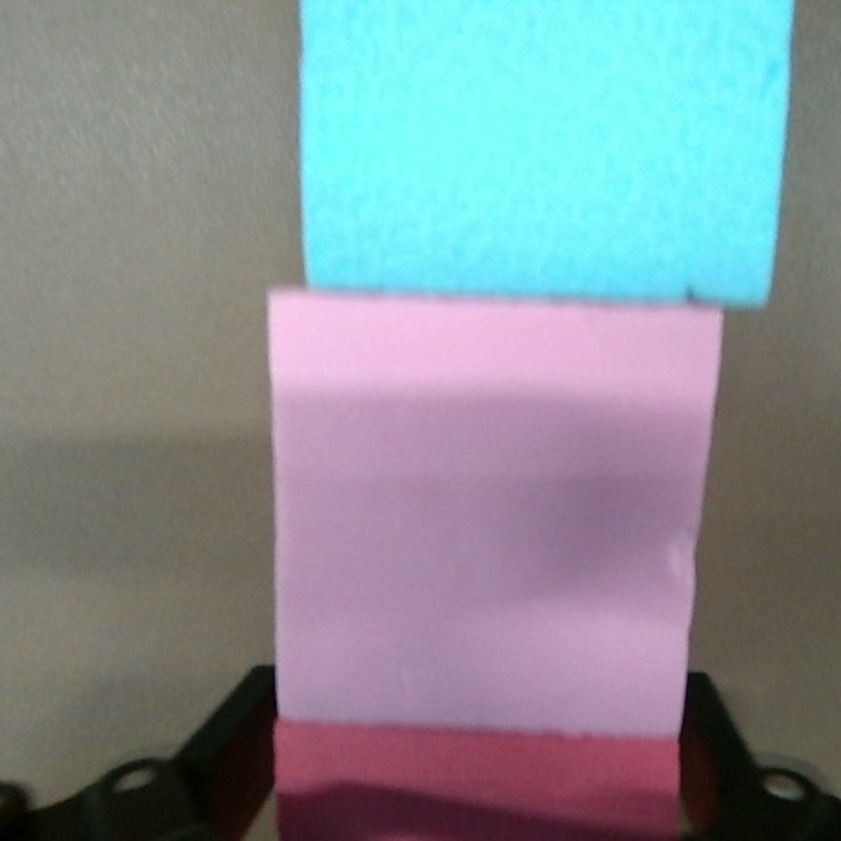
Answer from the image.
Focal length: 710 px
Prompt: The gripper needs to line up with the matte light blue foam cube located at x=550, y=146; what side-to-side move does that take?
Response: 1.4 cm to the right.

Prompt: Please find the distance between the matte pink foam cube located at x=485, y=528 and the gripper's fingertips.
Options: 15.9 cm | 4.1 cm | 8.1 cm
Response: 8.1 cm

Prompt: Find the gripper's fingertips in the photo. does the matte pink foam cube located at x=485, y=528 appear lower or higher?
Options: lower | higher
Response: higher

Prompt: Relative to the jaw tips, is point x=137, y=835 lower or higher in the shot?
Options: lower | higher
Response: lower

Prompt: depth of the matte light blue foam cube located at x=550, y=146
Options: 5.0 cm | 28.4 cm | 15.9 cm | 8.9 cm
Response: 8.9 cm

